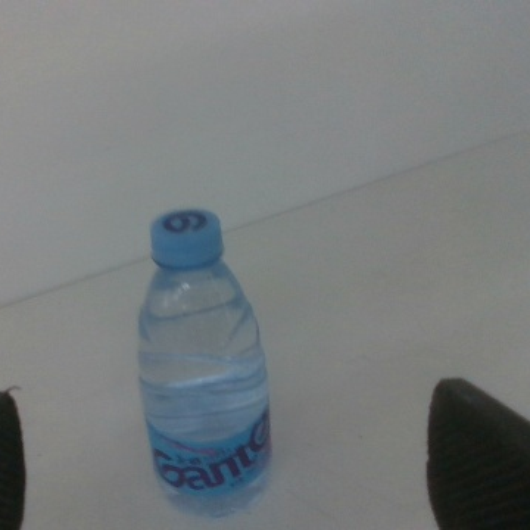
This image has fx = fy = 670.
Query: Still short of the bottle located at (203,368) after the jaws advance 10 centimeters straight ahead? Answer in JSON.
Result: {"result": true}
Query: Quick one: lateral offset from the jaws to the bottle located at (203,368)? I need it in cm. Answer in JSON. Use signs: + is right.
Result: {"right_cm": -0.3}
